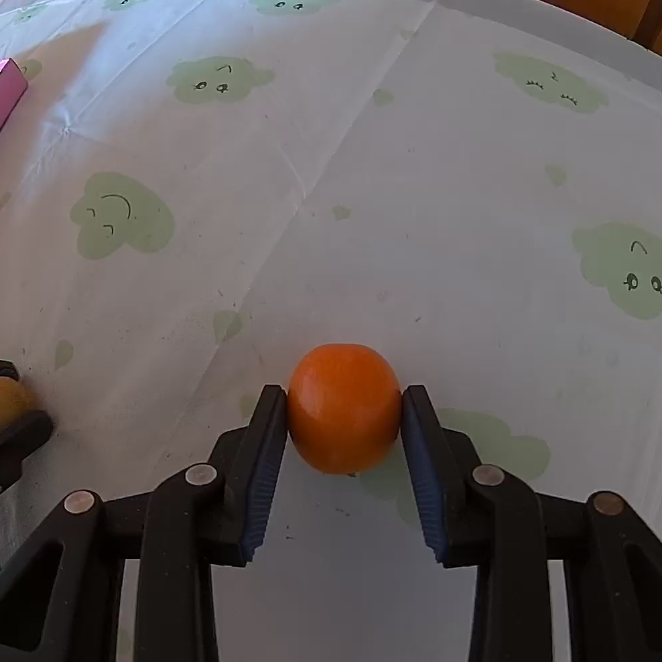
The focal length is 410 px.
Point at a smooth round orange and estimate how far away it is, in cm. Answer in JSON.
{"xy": [342, 388], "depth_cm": 11.0}
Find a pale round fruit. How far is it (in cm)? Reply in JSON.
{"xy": [3, 401], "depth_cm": 11.6}
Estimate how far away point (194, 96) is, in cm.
20.1
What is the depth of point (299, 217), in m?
0.167
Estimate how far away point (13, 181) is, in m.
0.187
